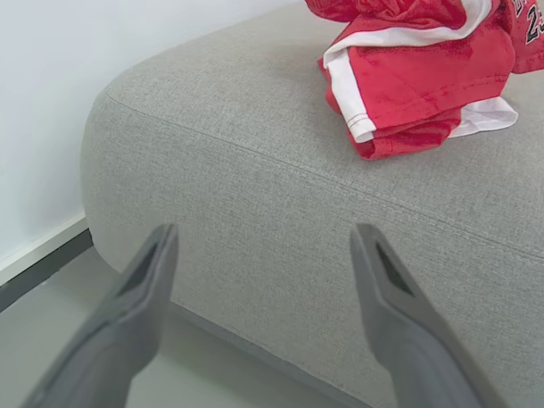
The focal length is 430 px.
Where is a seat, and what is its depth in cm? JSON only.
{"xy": [404, 222], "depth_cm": 34.6}
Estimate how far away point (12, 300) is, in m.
0.601
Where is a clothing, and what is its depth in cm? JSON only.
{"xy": [413, 61], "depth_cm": 35.0}
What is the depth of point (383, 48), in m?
0.355
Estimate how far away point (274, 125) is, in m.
0.395
